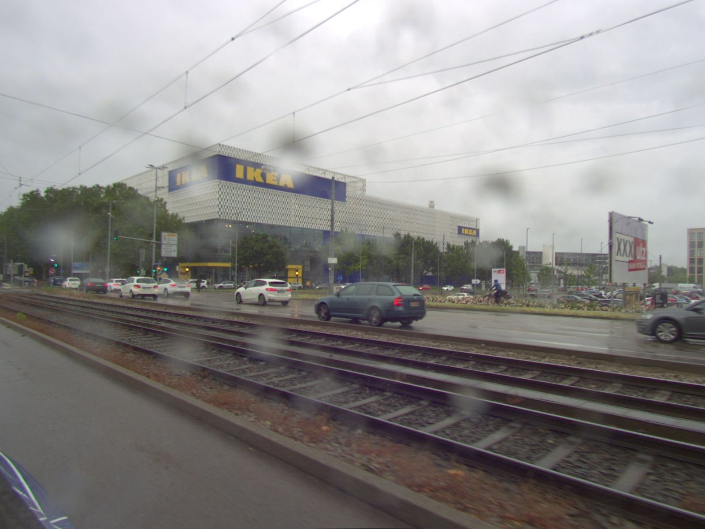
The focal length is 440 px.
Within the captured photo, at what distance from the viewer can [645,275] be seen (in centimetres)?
3061

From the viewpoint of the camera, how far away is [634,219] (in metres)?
27.5

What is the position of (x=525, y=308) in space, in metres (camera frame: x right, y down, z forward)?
(11.79, 2.96, 29.56)

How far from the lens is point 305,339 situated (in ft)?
42.5

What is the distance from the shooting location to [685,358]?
11.2 metres

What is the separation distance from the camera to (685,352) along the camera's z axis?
439 inches

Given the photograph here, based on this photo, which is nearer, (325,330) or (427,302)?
(427,302)

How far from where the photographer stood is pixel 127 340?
532 inches

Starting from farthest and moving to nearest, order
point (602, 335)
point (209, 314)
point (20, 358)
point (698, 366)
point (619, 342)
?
point (209, 314) → point (602, 335) → point (619, 342) → point (698, 366) → point (20, 358)

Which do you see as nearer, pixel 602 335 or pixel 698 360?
pixel 698 360

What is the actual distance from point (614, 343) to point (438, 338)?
5094mm

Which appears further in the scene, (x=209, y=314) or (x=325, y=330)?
(x=209, y=314)

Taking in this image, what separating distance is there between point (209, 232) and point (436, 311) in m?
39.2

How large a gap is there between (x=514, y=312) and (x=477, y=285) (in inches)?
1962

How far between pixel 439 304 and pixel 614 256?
18220 mm

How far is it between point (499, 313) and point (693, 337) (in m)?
14.3

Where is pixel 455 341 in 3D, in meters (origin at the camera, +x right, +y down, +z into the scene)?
(2.58, 1.87, 10.89)

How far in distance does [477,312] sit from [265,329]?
15.0m

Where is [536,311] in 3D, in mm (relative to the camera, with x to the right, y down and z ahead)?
(12350, 3022, 28916)

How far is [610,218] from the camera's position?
85.5ft

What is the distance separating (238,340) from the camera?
12.7 m

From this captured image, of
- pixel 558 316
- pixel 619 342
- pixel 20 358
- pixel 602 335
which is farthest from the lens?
pixel 558 316

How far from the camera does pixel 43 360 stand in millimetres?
8119
